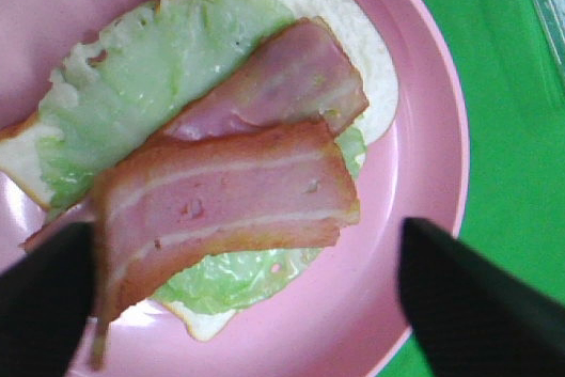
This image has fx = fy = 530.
<question>Compared with panning right, does panning the camera left carry more or less chance of the bacon seen at (182, 201) blocking the middle of the view?</question>
<answer>more</answer>
<question>If air were blown at the bacon seen at (182, 201) from the outside inward toward the photo's middle, which way would the bacon seen at (182, 201) be pushed, right or left?</question>
<answer>right</answer>
